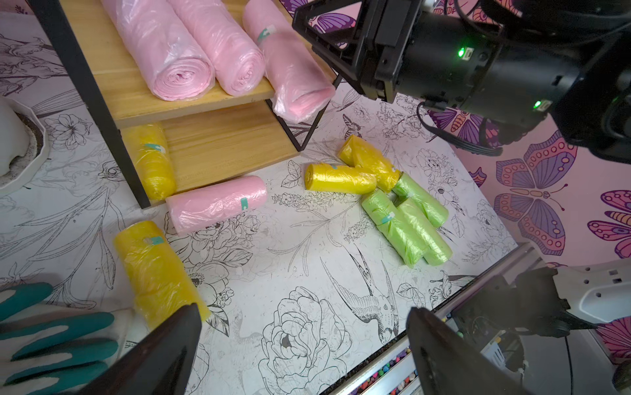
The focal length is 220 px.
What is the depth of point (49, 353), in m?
0.213
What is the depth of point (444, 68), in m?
0.166
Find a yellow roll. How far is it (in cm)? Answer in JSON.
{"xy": [163, 287], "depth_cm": 25.2}
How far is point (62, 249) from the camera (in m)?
0.274
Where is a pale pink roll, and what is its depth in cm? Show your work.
Pixel: (174, 63)
Opposite edges: (133, 57), (185, 28)
Size in the image = √((185 − 133)² + (57 − 28)²) = 60 px
Physical size ≈ 5.1 cm
Depth = focal length × physical size ÷ size in the image = 220 × 5.1 ÷ 60 = 18.7 cm
